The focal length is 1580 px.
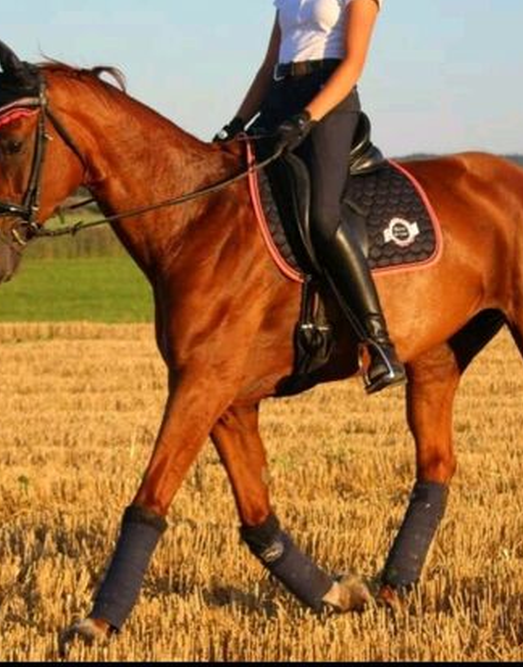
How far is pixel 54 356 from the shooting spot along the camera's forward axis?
73.5ft

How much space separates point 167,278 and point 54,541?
10.5 feet

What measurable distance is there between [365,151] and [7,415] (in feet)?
30.9

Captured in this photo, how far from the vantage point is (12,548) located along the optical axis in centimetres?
943

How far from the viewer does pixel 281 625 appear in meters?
7.16

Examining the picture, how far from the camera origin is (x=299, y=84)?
7219 mm

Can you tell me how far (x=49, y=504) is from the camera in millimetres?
11034

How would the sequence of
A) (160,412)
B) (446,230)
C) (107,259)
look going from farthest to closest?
1. (107,259)
2. (160,412)
3. (446,230)

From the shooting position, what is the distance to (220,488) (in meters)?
11.4

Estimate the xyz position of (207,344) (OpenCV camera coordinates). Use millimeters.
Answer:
(-230, 48, 6723)

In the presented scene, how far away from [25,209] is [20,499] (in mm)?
4958

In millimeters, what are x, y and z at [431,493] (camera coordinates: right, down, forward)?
(881, 826, 8167)

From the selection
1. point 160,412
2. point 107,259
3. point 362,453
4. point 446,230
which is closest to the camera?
point 446,230

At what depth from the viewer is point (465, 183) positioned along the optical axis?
26.3ft

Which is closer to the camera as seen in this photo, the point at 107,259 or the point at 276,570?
the point at 276,570

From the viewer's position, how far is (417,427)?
8211 mm

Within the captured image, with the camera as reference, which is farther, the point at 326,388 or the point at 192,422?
the point at 326,388

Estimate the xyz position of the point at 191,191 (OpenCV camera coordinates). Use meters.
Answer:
(-0.31, -0.63, 7.01)

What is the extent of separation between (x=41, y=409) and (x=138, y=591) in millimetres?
10434

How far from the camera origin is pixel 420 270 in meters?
7.47

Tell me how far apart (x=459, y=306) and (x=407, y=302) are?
42 centimetres

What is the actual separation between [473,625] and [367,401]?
10.1m

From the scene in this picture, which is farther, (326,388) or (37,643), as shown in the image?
(326,388)
